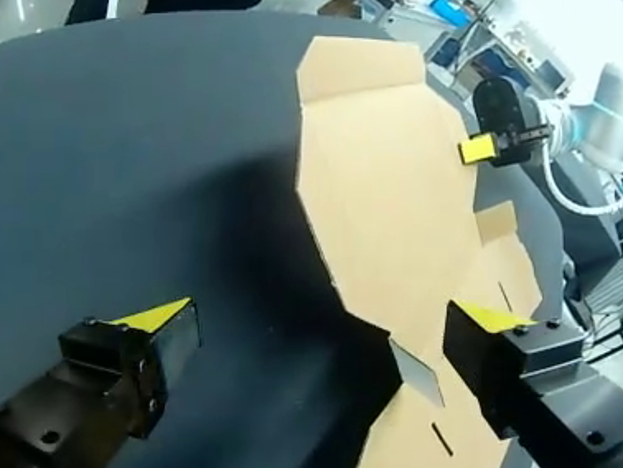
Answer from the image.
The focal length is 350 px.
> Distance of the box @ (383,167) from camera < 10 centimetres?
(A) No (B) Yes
(A) No
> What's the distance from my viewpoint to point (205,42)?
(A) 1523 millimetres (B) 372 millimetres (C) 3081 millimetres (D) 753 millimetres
(B) 372 millimetres
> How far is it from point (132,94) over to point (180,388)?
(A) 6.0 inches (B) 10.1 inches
(B) 10.1 inches
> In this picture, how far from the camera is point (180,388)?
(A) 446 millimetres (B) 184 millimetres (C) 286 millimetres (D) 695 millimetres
(B) 184 millimetres
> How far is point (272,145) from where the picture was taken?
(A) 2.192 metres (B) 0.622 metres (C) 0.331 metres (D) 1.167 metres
(C) 0.331 metres
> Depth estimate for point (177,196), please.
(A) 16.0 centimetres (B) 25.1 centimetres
(B) 25.1 centimetres
